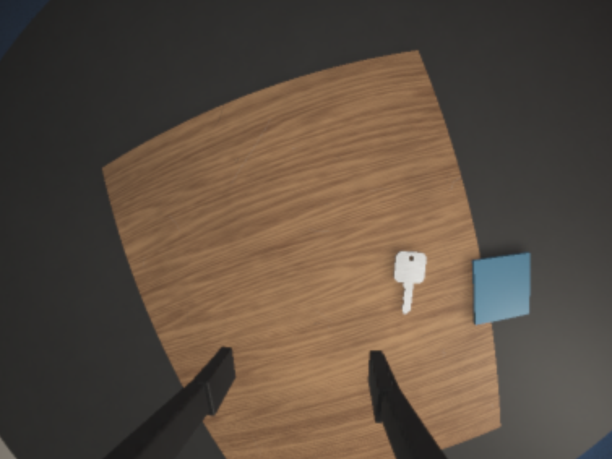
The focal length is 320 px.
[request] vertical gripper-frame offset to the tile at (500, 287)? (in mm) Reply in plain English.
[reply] That's 10 millimetres up, gripper frame.
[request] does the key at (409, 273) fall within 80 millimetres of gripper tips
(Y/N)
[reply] N
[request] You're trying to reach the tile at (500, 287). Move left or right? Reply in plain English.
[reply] From what I can see, right.
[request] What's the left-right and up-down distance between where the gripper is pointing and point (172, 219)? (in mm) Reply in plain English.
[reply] 106 millimetres left and 63 millimetres up in the gripper's frame.
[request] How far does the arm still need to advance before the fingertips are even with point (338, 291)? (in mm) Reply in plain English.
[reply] 96 millimetres from the fingertips.
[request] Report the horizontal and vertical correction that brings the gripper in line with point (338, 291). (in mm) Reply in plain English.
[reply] Correction is 18 millimetres right and 8 millimetres up.
